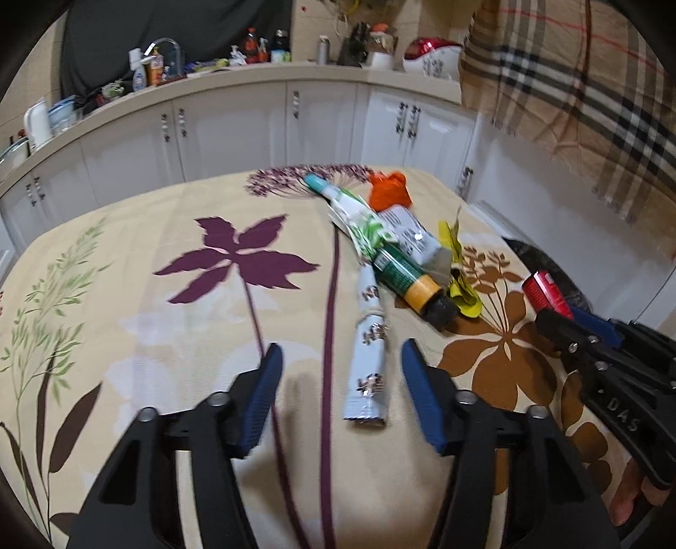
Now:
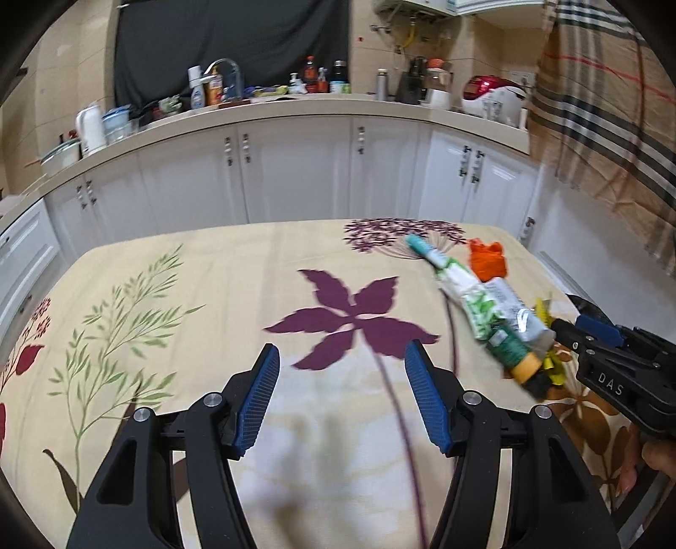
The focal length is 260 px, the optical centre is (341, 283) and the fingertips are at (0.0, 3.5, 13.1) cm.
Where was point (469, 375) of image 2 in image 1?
[350, 303]
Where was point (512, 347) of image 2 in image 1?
[399, 269]
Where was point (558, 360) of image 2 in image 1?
[474, 290]
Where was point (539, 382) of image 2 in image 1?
[439, 310]
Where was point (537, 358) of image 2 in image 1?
[434, 282]
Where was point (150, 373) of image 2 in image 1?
[66, 328]
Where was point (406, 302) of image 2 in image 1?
[291, 236]
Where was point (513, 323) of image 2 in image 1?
[406, 246]
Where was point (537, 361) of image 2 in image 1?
[433, 285]
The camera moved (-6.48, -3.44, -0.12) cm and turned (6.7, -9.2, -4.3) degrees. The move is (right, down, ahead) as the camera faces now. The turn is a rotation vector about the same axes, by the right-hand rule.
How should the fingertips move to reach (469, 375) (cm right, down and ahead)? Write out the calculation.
In image 1: (350, 303)
Lens distortion: too large to triangulate
Estimated depth ≈ 16.9 cm
Right of the camera ≈ 9.6 cm
Down from the camera ≈ 7.0 cm
From the fingertips = (right, down, depth) - fingertips = (9.6, 7.0, 16.9) - (0.0, 3.5, 13.1) = (9.6, 3.5, 3.8) cm
If I closed now, would that point be between the fingertips? no
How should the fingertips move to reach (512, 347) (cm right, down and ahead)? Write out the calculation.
In image 1: (399, 269)
Lens distortion: too large to triangulate
Estimated depth ≈ 16.3 cm
Right of the camera ≈ 13.1 cm
Down from the camera ≈ 4.9 cm
From the fingertips = (right, down, depth) - fingertips = (13.1, 4.9, 16.3) - (0.0, 3.5, 13.1) = (13.1, 1.4, 3.2) cm
If I closed now, would that point be between the fingertips? no
